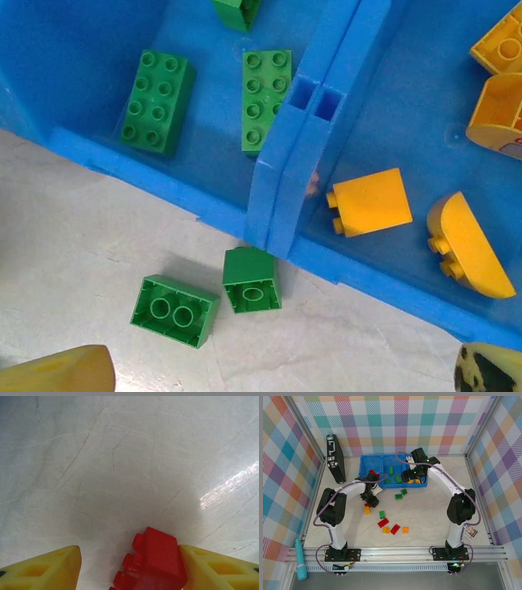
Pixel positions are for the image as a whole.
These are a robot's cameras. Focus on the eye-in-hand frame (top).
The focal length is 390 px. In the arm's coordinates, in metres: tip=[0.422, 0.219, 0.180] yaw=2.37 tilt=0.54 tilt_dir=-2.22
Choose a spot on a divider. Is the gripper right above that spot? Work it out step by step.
Divider: pixel (306, 130)
Where the gripper would land: (299, 292)
Error right in the picture ≈ 0.006 m
Error up in the picture ≈ 0.073 m
Picture right, in the arm's axes = (cos(yaw), sin(yaw)) = (cos(2.37), sin(2.37)) = (-0.717, 0.697)
Picture up, in the arm's axes = (-sin(yaw), cos(yaw)) = (-0.697, -0.717)
Move = error right * picture right + error up * picture up = 0.006 * (-0.717, 0.697) + 0.073 * (-0.697, -0.717) = (-0.055, -0.048) m
Target = tip + move = (0.422, 0.219) + (-0.055, -0.048) = (0.367, 0.171) m
Distance to move = sqrt((-0.055)^2 + (-0.048)^2) = 0.073 m
Lined up (within 0.02 m)? 0.073 >= 0.02, so no
